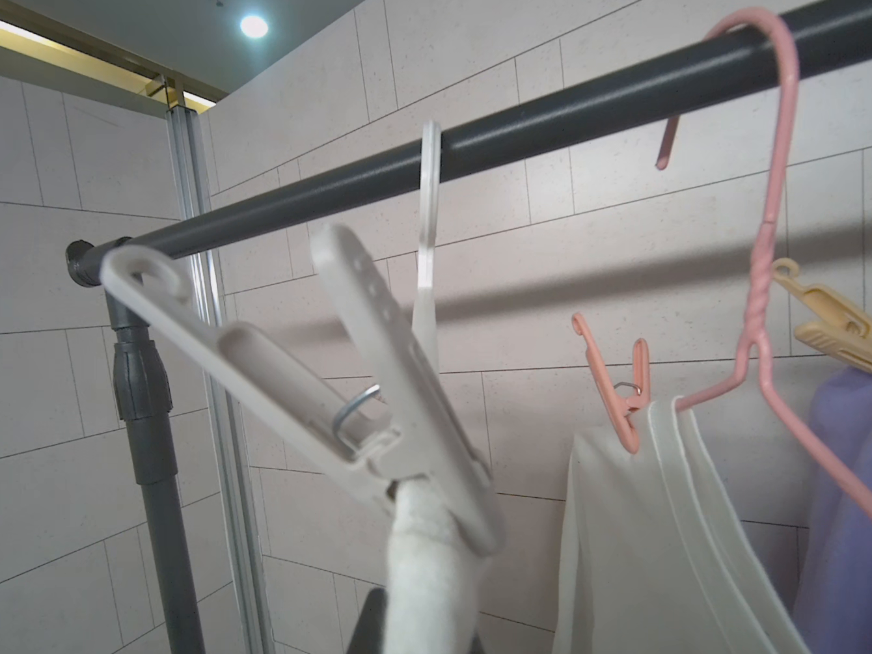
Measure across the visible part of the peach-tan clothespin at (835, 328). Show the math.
Real size ≈ 3.1 cm
Edge pixels: (820, 351), (854, 302)
Size in pixels = √((854 − 820)² + (351 − 302)²) = 60 px
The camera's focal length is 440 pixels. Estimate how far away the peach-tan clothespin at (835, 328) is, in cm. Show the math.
Distance from the camera = focal length × real size ÷ size in pixels = 440 × 3.1 ÷ 60 = 22.7 cm
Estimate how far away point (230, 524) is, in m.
0.662
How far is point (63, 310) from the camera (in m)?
0.516
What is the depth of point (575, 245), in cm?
36.6
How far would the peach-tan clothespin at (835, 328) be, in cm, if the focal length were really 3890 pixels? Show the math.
Distance from the camera = focal length × real size ÷ size in pixels = 3890 × 3.1 ÷ 60 = 201.0 cm
